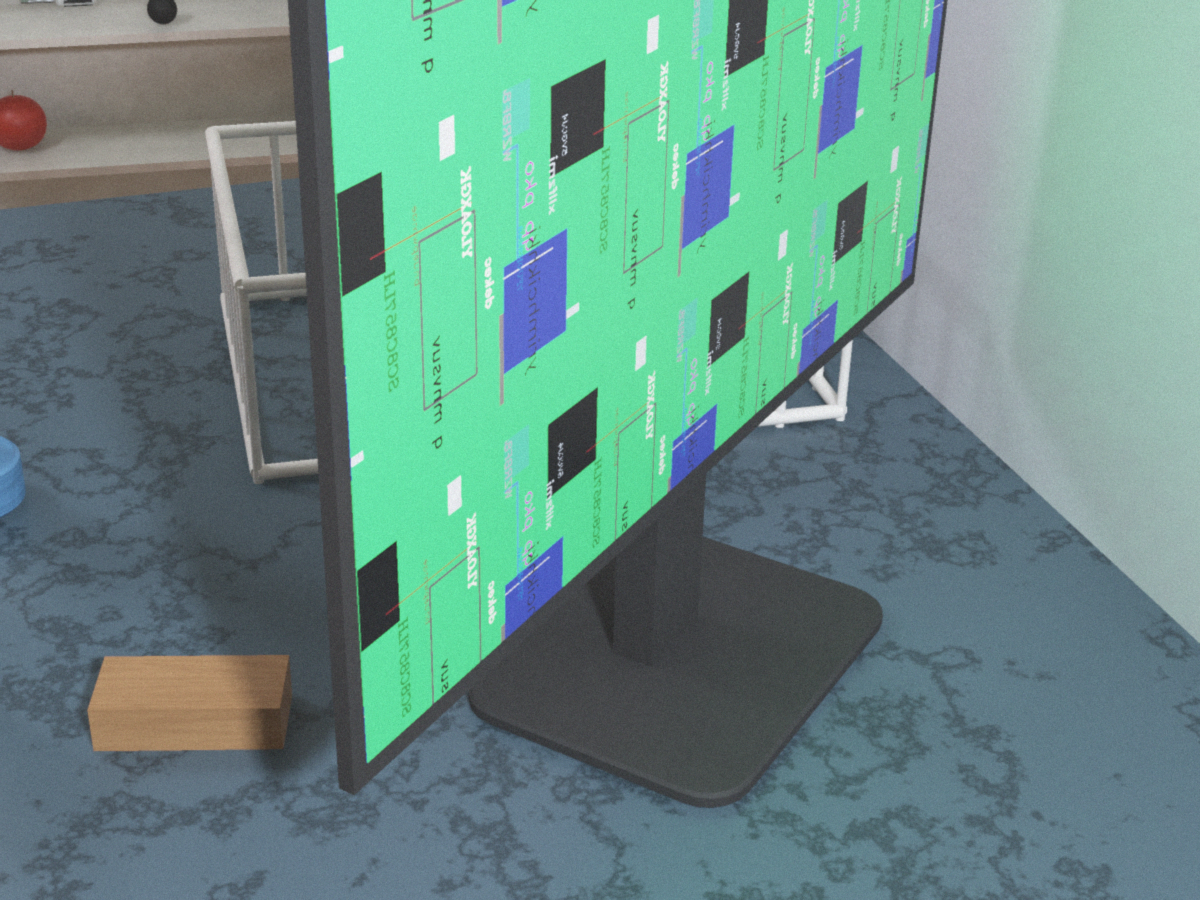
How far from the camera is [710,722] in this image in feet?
3.181

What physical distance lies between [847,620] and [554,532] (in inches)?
11.02

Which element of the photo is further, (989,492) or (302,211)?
(989,492)

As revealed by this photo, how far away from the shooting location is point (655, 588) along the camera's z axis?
0.985 metres

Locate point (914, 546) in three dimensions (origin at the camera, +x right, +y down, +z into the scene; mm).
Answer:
(199, 61, 1144)

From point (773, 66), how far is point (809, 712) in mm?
347

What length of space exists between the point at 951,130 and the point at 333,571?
698mm

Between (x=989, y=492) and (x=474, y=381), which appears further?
(x=989, y=492)

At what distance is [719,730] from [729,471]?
290mm

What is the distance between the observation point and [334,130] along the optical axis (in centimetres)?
61.0

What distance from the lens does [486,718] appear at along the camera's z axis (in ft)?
3.204

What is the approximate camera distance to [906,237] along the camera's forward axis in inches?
45.58

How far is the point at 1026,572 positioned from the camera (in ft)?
3.677

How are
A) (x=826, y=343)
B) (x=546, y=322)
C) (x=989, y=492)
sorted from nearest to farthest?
(x=546, y=322) → (x=826, y=343) → (x=989, y=492)

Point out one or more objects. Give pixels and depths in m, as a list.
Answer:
- monitor (589, 354): 0.819 m

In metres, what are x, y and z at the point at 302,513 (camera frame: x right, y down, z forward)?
(-0.192, 0.041, 1.161)

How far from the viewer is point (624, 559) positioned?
98.7cm

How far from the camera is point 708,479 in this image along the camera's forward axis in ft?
3.969
